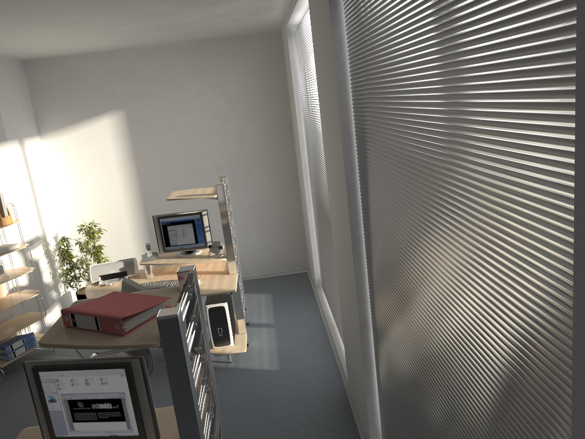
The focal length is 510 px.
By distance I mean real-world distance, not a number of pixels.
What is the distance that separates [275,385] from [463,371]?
2.80 metres

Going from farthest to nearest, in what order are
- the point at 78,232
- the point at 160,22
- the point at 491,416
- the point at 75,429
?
the point at 78,232, the point at 160,22, the point at 75,429, the point at 491,416

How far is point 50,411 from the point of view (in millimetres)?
2093

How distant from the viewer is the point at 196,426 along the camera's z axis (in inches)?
71.2

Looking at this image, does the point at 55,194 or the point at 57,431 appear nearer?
the point at 57,431

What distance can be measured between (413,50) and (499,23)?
0.56m

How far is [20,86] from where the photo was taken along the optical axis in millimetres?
5682

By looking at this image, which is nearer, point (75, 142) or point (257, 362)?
point (257, 362)

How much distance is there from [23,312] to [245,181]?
2.83 metres

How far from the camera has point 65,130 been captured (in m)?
6.01

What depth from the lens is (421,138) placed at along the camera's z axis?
1586mm

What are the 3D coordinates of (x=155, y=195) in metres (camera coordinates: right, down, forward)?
(-1.70, -0.30, 6.27)

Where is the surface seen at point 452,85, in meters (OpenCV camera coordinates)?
(0.41, -0.34, 1.30)

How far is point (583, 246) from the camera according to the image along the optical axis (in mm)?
722

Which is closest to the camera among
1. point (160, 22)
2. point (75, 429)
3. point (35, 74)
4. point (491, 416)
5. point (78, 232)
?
point (491, 416)

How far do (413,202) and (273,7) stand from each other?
3193 millimetres

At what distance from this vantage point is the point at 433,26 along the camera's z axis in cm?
137

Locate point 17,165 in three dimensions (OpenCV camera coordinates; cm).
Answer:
(-291, -57, 538)

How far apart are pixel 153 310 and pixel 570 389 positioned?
1443 millimetres

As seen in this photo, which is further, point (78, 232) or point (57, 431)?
point (78, 232)

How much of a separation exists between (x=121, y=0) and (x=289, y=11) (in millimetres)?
1670

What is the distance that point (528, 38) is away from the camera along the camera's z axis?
3.00 feet

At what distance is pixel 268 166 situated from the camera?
629 cm
